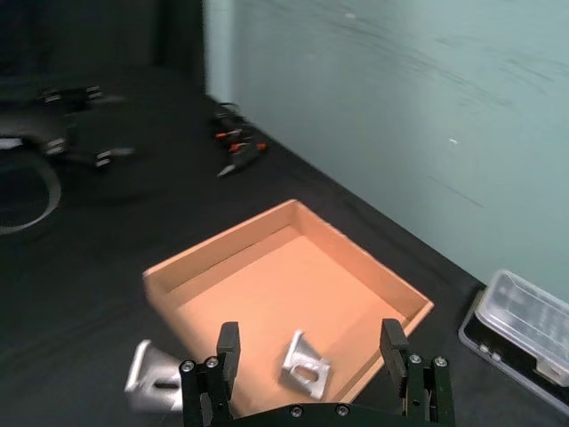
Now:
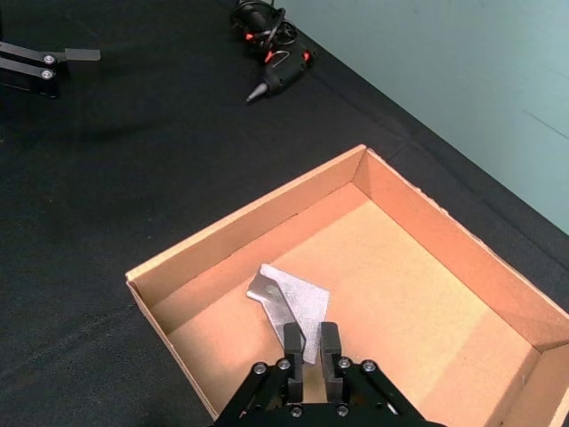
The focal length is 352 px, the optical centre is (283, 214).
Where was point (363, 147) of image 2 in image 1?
[293, 200]
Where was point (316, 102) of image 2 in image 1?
[268, 176]
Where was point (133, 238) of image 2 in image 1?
[146, 261]
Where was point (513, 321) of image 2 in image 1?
[394, 303]
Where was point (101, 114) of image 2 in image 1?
[122, 188]
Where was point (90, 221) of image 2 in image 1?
[118, 251]
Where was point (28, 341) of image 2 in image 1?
[84, 317]
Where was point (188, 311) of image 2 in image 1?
[183, 299]
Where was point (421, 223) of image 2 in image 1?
[333, 246]
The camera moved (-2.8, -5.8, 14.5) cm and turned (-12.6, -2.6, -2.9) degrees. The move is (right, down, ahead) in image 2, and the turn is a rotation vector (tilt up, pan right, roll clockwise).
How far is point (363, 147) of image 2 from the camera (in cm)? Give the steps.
In image 1: (293, 200)
Lens distortion: small
Corrected for the turn = (293, 200) rotated by (12.6, 2.6, 2.9) degrees = (312, 121)
Disparity in x = 312 - 363 = -51 px
Pixels from centre = 312 - 283 = 29 px
Depth = (focal length × move right - pixels from centre × move ahead) / disparity = (352 × (-2.8) - 29 × 14.5) / (-51) = (-985.6 - 420.5) / (-51) = -1406.1 / (-51) = 27.6 cm
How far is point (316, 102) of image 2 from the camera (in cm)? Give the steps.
In image 1: (268, 176)
Lens distortion: small
Corrected for the turn = (268, 176) rotated by (12.6, 2.6, 2.9) degrees = (288, 94)
Disparity in x = 288 - 316 = -28 px
Pixels from centre = 288 - 283 = 5 px
Depth = (focal length × move right - pixels from centre × move ahead) / disparity = (352 × (-2.8) - 5 × 14.5) / (-28) = (-985.6 - 72.5) / (-28) = -1058.1 / (-28) = 37.8 cm
